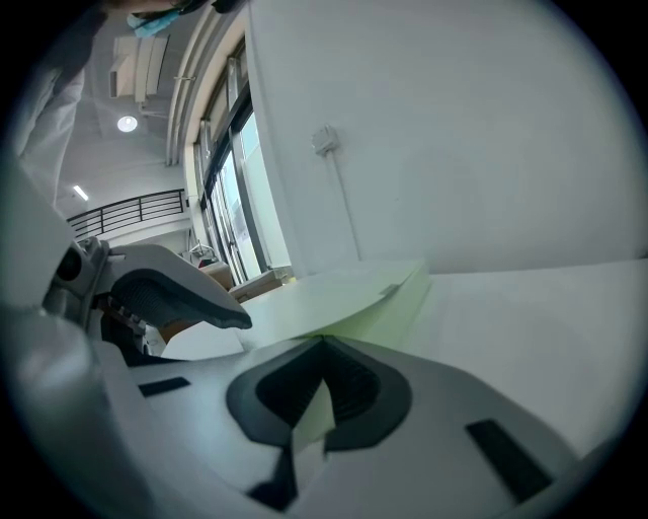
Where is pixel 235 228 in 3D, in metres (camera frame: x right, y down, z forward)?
(-1.298, -0.458, 1.980)

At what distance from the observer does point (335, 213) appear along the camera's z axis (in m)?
0.54

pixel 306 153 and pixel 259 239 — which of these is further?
pixel 259 239

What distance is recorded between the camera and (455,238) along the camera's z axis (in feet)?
1.07

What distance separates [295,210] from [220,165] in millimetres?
2316

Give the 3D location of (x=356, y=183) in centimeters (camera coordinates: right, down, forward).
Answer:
(10.1, -24.9, 46.1)

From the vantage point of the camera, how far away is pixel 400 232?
1.379 ft

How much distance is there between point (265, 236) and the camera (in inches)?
60.74

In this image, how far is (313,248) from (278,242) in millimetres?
862

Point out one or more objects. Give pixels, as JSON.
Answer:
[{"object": "cover", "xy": [344, 293]}]

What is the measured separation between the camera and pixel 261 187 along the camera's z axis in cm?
136.3

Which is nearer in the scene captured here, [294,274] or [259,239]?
[294,274]

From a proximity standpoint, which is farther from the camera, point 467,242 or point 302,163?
point 302,163

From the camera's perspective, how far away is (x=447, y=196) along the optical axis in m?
0.31

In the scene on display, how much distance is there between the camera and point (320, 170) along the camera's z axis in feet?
1.74

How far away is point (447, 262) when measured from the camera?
35.5cm

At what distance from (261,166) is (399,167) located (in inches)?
55.20

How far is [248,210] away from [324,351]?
178.9cm
